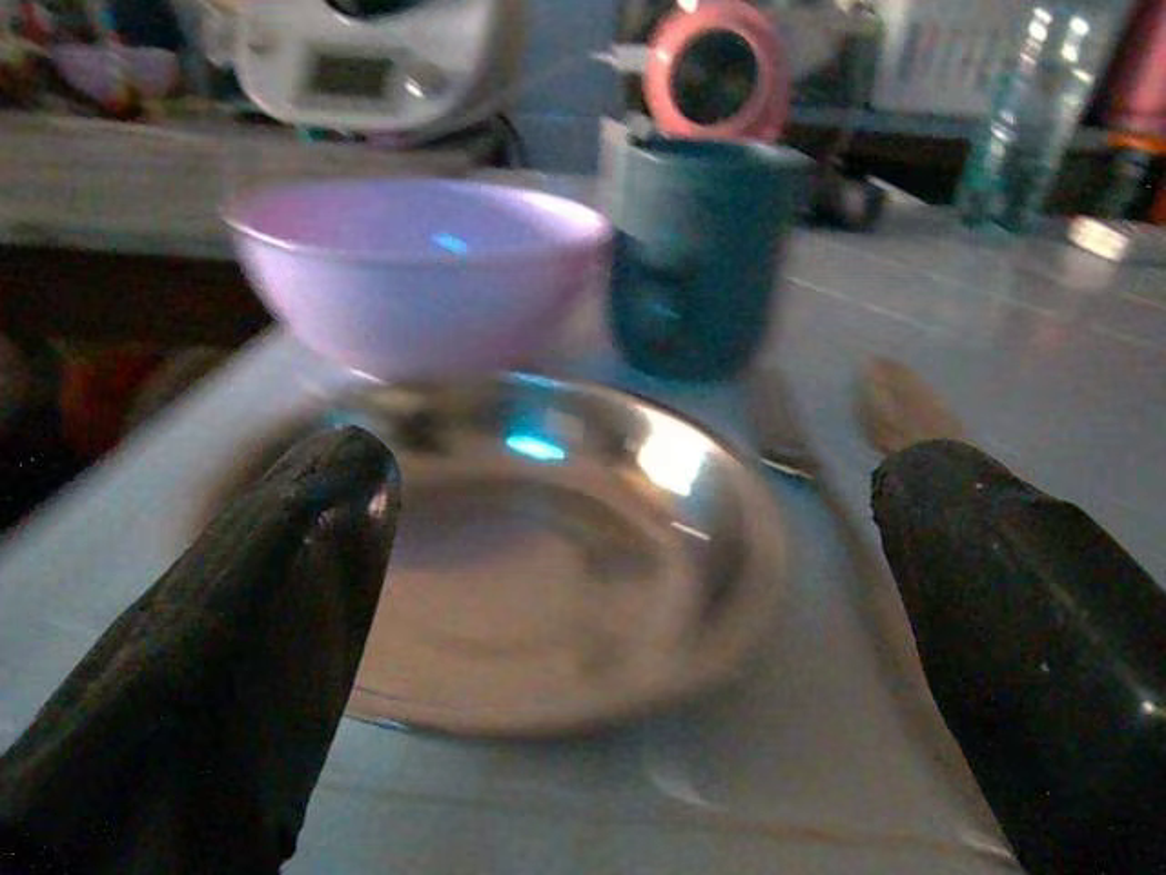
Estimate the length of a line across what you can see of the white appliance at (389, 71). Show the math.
Physical size ≈ 30.7 cm
Opposite edges: (235, 71), (514, 71)
Size in pixels = 514 - 235 = 279 px
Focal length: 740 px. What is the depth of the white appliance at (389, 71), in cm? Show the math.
Depth = focal length · physical size / size in pixels = 740 · 30.7 / 279 = 81.4 cm
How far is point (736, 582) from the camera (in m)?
0.175
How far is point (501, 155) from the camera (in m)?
0.925
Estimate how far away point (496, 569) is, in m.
0.199
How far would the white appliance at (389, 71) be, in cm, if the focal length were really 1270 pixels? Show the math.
Depth = focal length · physical size / size in pixels = 1270 · 30.7 / 279 = 139.7 cm
